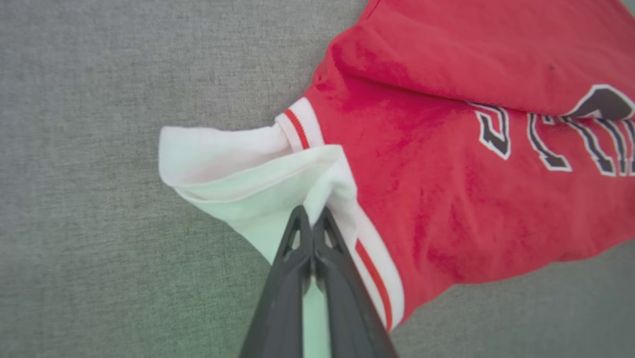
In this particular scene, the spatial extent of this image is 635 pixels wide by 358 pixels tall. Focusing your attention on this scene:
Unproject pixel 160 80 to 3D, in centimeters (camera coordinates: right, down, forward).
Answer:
(-7.6, -4.8, 12.7)

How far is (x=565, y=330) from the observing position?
0.16 metres

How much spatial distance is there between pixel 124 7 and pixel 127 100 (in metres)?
0.05

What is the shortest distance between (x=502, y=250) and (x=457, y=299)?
0.04m

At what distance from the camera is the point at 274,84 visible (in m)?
0.14

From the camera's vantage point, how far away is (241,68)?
136 millimetres

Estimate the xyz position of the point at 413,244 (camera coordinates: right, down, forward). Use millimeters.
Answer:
(43, 30, 123)

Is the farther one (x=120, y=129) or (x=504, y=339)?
(x=504, y=339)

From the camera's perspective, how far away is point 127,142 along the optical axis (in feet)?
0.39

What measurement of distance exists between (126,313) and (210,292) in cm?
3.5

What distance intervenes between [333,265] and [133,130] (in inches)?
4.37

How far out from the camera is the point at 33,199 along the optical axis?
0.11 m

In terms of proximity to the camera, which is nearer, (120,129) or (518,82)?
(120,129)

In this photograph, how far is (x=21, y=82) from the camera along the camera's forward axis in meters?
0.11

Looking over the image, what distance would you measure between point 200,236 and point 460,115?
14.1cm

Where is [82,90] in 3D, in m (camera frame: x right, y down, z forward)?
(-0.110, -0.041, 0.119)

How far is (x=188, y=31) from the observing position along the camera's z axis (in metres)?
0.13

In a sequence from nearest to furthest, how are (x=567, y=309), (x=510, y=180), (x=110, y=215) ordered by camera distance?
(x=110, y=215), (x=510, y=180), (x=567, y=309)

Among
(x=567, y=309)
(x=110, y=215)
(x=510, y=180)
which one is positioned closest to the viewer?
(x=110, y=215)

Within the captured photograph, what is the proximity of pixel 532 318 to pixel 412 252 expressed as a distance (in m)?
0.10

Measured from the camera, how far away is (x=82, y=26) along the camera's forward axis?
12.5 centimetres

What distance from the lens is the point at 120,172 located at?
0.12 m

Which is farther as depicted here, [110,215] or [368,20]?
[368,20]
